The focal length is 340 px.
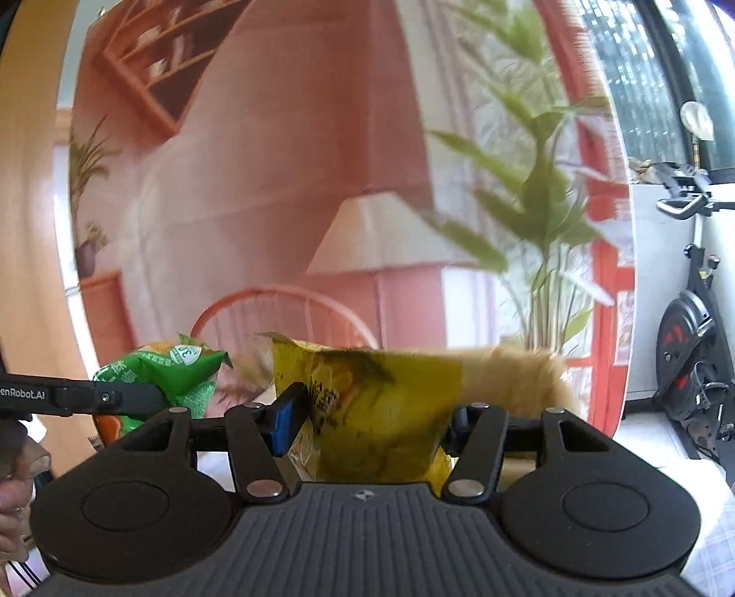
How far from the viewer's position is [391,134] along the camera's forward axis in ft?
1.634

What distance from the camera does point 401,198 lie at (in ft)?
1.703

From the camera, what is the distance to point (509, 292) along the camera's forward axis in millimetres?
533

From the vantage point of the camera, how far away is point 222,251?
573mm

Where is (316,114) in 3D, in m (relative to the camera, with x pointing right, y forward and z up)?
(-0.078, 0.503, 0.315)

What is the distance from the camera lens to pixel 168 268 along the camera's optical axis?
594 millimetres

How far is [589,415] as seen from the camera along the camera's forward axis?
1.788 ft

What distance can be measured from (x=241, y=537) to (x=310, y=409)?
0.084m

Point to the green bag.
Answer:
[169,376]

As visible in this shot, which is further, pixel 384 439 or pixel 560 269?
pixel 560 269

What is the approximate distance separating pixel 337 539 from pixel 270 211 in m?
0.561

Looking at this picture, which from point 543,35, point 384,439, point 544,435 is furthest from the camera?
point 543,35

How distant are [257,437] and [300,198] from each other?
512 mm

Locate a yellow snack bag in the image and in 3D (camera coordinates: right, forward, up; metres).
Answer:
(372, 413), at (0.003, 0.113, -0.037)

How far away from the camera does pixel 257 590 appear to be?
0.105ft

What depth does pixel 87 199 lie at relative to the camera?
0.581 meters

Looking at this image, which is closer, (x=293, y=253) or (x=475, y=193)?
(x=475, y=193)

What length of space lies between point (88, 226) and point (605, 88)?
1126mm

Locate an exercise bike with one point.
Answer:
(689, 348)

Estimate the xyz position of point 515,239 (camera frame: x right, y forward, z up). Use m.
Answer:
(0.245, 0.514, 0.106)
